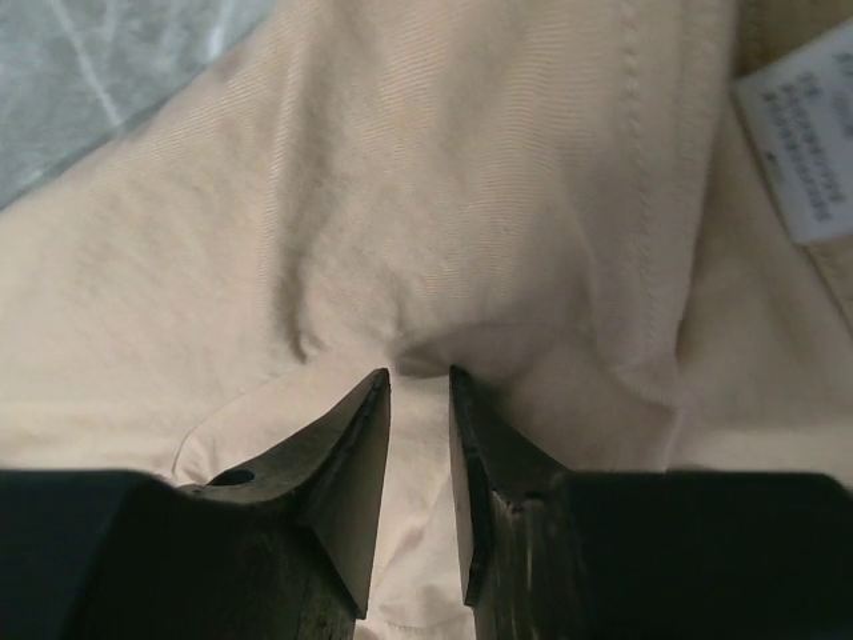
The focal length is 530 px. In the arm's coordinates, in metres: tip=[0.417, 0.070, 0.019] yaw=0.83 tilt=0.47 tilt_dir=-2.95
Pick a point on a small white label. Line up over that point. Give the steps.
Small white label: at (797, 100)
Where the gripper would land: (418, 381)
Offset right in the picture ~ 0.069 m
Offset up in the picture ~ 0.080 m
Picture right, in the arm's axes = (cos(yaw), sin(yaw)) = (cos(0.83), sin(0.83)) = (0.675, 0.738)
Picture up, in the arm's axes = (-sin(yaw), cos(yaw)) = (-0.738, 0.675)
Move = offset right * picture right + offset up * picture up = 0.069 * (0.675, 0.738) + 0.080 * (-0.738, 0.675) = (-0.012, 0.105) m
Target = tip + move = (0.417, 0.070) + (-0.012, 0.105) = (0.405, 0.175) m
Distance to move = sqrt((-0.012)**2 + 0.105**2) = 0.106 m
Already lined up (within 0.02 m)? 0.106 >= 0.02, so no
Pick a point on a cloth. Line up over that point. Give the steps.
Cloth: at (511, 190)
Where the gripper would land: (418, 381)
Offset right in the picture ~ 0.022 m
Offset up in the picture ~ 0.059 m
Picture right, in the arm's axes = (cos(yaw), sin(yaw)) = (cos(0.83), sin(0.83)) = (0.675, 0.738)
Picture up, in the arm's axes = (-sin(yaw), cos(yaw)) = (-0.738, 0.675)
Move = offset right * picture right + offset up * picture up = 0.022 * (0.675, 0.738) + 0.059 * (-0.738, 0.675) = (-0.029, 0.056) m
Target = tip + move = (0.417, 0.070) + (-0.029, 0.056) = (0.388, 0.126) m
Distance to move = sqrt((-0.029)**2 + 0.056**2) = 0.063 m
Already lined up (within 0.02 m)? 0.063 >= 0.02, so no
